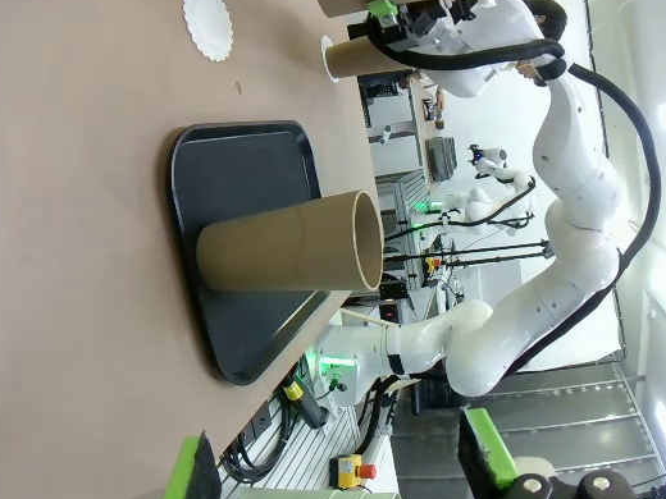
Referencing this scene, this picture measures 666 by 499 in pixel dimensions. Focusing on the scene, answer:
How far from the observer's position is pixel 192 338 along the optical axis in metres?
0.41

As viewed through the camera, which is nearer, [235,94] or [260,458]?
[235,94]

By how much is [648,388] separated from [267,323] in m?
4.74

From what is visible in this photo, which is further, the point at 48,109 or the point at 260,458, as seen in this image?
the point at 260,458

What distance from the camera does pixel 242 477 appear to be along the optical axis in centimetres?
67.5

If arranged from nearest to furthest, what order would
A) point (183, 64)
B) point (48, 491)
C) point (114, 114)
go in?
point (48, 491), point (114, 114), point (183, 64)

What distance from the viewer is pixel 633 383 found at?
393.5 cm

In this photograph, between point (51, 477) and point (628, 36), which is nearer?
point (51, 477)

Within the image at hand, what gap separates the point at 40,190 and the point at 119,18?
169mm

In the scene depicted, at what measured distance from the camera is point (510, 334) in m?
0.80

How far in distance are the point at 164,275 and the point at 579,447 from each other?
4.36 meters

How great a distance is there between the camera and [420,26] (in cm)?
47.4

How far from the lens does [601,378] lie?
4.03 meters

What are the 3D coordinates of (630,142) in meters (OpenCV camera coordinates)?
(2.857, -1.044, 3.759)

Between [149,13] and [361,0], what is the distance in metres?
0.20

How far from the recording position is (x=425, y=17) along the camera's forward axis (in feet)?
1.53

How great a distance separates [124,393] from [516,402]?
444.6 cm

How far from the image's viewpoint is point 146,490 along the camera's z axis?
31.7 centimetres

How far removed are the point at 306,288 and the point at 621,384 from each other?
480.5 cm

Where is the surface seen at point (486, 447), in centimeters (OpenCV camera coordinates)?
(4.0, 5.2, 11.0)

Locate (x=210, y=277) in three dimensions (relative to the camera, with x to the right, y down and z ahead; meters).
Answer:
(-0.113, 0.025, 0.418)

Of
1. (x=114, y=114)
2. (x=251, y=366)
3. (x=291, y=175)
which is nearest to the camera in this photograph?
(x=114, y=114)

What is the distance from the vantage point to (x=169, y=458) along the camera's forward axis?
13.79 inches
